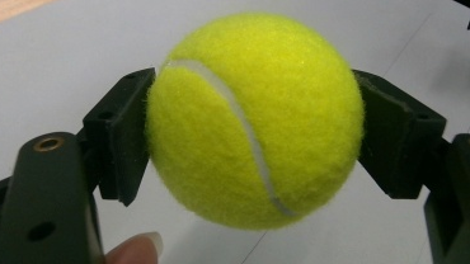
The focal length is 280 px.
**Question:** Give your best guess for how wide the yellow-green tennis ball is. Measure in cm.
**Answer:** 6 cm

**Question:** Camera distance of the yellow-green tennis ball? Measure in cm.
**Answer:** 7 cm

